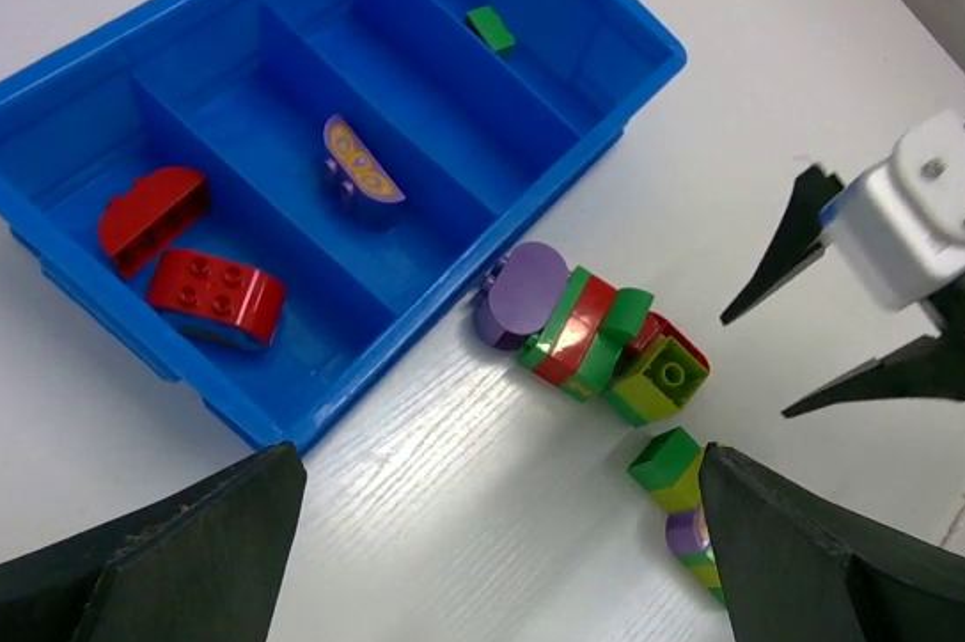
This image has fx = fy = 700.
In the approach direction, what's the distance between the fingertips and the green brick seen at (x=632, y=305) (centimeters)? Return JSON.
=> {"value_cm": 21.5}
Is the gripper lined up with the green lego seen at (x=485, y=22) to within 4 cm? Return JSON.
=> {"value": false}
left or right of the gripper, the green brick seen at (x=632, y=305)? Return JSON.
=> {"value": "right"}
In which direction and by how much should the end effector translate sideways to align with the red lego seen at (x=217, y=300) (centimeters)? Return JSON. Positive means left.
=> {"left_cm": 14.3}
